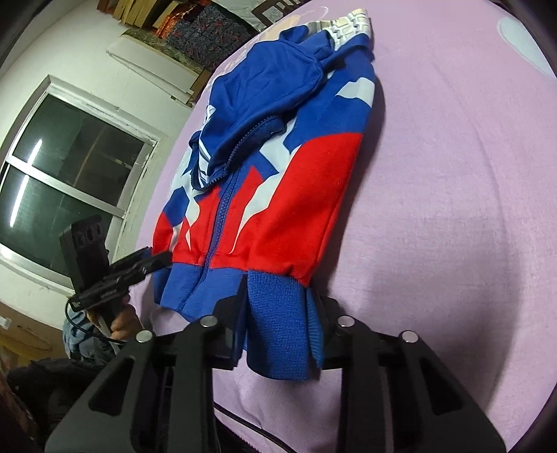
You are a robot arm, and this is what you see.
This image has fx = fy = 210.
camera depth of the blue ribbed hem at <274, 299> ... 3.9 in
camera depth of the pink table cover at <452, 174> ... 3.3 in
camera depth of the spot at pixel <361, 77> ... 4.8 in
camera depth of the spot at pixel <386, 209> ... 4.2 in
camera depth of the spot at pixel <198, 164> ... 10.1 in
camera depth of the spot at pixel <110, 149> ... 39.6 in
